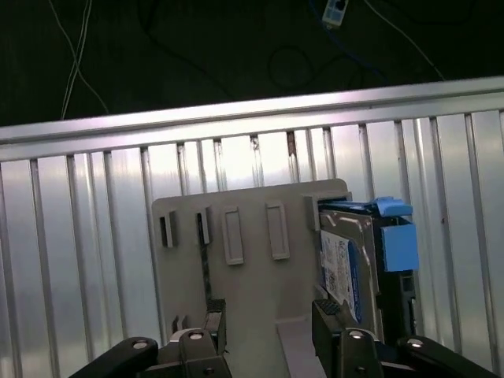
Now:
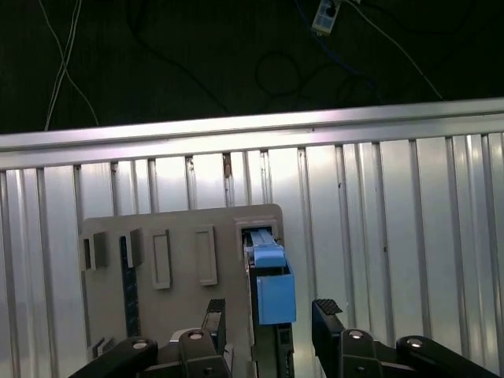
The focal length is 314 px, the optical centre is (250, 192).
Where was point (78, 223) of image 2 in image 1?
[146, 204]
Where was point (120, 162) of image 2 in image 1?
[186, 143]
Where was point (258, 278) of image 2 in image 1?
[383, 228]
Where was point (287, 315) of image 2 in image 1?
[410, 262]
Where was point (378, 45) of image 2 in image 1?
[387, 37]
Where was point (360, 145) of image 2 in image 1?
[418, 120]
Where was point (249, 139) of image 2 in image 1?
[310, 117]
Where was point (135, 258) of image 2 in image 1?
[209, 235]
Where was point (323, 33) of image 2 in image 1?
[333, 26]
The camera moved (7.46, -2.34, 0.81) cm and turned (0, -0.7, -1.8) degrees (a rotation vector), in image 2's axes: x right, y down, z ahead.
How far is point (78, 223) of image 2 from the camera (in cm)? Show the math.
Same point in image 1: (146, 204)
Lens distortion: small
Corrected for the turn = (146, 204) rotated by (0, 0.7, 1.8) degrees = (150, 201)
Disparity in x = 150 - 78 = 72 px
Pixels from centre = 150 - 250 = -100 px
Depth = (focal length * move right - pixels from centre * move ahead) / disparity = (314 * 7.46 - (-100) * 0.81) / 72 = (2342.44 - (-81)) / 72 = 2423.44 / 72 = 33.7 cm
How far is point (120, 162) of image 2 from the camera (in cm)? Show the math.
Same point in image 1: (186, 143)
Lens distortion: small
Corrected for the turn = (186, 143) rotated by (0, 0.7, 1.8) degrees = (192, 141)
Disparity in x = 192 - 120 = 72 px
Pixels from centre = 192 - 250 = -58 px
Depth = (focal length * move right - pixels from centre * move ahead) / disparity = (314 * 7.46 - (-58) * 0.81) / 72 = (2342.44 - (-46.98)) / 72 = 2389.42 / 72 = 33.2 cm
